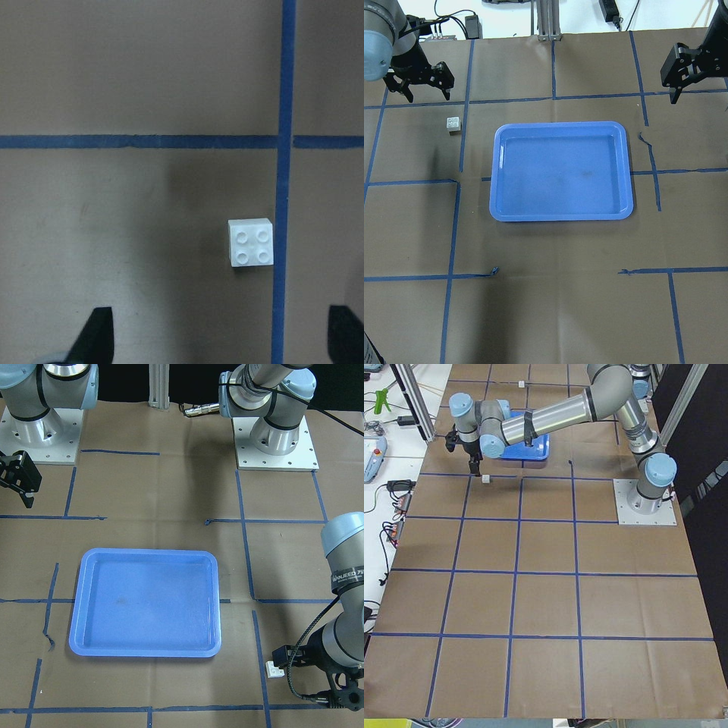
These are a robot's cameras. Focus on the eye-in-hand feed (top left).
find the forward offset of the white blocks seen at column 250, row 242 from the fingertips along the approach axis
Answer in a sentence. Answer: In the gripper's forward direction, the gap from the tips to the white blocks seen at column 250, row 242 measures 8 centimeters.
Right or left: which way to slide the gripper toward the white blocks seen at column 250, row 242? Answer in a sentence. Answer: To reach the white blocks seen at column 250, row 242, the hand has to go right.
